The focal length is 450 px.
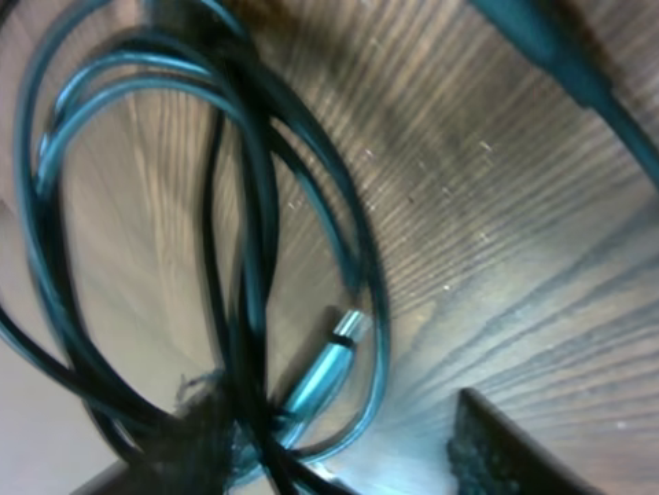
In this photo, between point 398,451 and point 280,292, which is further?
point 398,451

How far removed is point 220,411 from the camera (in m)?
0.078

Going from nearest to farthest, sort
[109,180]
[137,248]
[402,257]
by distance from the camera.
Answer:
[402,257] → [109,180] → [137,248]

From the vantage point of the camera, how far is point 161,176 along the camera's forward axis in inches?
10.03

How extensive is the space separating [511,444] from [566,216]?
6.7cm

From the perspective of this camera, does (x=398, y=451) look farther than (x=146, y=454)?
Yes

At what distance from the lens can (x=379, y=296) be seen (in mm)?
201

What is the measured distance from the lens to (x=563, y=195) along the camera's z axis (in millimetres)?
107

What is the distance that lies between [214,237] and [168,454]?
21.4 cm

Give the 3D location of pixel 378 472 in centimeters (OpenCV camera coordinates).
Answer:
(5.5, 25.1, 49.5)

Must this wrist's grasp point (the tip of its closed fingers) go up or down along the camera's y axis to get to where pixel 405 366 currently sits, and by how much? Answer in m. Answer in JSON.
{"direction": "down", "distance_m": 0.030}

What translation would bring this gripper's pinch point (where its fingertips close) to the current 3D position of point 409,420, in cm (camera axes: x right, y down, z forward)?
(5.0, 8.3, 20.6)

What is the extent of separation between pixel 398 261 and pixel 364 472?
463 millimetres

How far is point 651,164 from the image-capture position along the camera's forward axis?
0.089m

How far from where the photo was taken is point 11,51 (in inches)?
10.16

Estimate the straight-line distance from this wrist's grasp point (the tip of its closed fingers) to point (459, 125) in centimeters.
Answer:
7.3

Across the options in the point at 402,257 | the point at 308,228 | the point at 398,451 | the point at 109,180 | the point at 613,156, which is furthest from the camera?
the point at 398,451

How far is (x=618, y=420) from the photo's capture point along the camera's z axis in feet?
0.521

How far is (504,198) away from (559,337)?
0.196ft

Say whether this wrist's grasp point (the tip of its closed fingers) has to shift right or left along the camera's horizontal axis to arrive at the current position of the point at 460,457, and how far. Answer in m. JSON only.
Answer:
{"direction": "right", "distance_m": 0.021}

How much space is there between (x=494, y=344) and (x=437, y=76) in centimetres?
11.2

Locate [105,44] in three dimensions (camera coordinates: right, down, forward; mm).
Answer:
(-93, -84, 188)

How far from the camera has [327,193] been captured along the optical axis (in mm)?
165

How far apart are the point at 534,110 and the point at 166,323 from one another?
0.634 m

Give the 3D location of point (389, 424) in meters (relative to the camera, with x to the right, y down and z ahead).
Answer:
(0.046, 0.134, 0.338)

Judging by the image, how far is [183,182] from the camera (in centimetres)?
24.2
